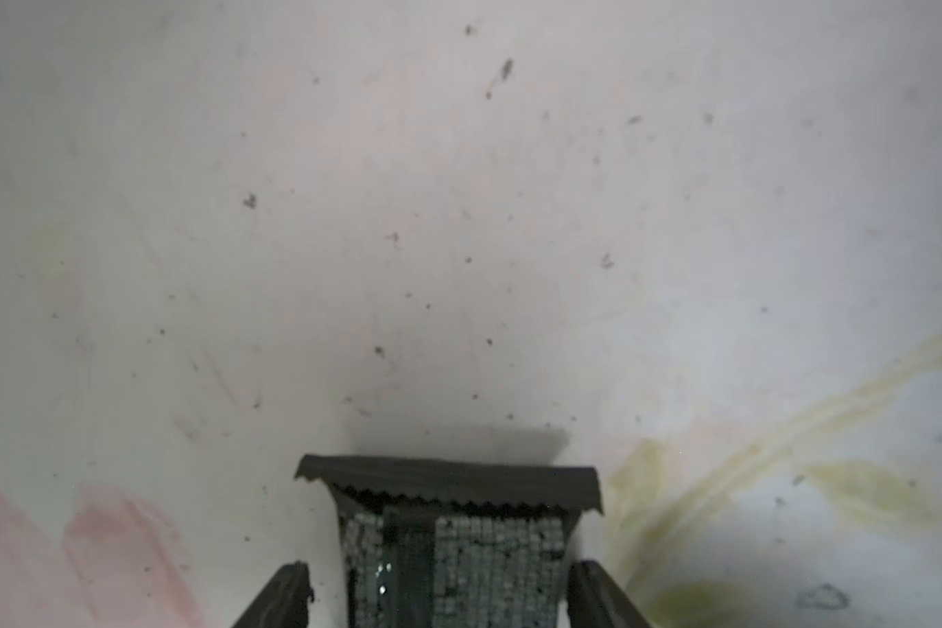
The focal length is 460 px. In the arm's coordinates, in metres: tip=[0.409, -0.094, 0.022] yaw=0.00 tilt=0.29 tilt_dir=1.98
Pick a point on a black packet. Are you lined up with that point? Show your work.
Black packet: pixel (453, 499)
Going straight down, the gripper lands at: (439, 589)
Offset right in the picture ≈ 0.004 m
Offset up in the picture ≈ 0.025 m
Picture right, in the arm's axes = (cos(yaw), sin(yaw)) = (cos(0.00), sin(0.00)) = (1.000, 0.000)
Picture up, in the arm's axes = (-sin(yaw), cos(yaw)) = (0.000, 1.000)
Move = offset right · picture right + offset up · picture up = 0.004 · (1.000, 0.000) + 0.025 · (0.000, 1.000) = (0.004, 0.025) m
Target = tip + move = (0.409, -0.094) + (0.004, 0.025) = (0.413, -0.069) m
Length of the move = √(0.004² + 0.025²) = 0.025 m
Lined up (within 0.02 m)? 0.025 ≥ 0.02, so no
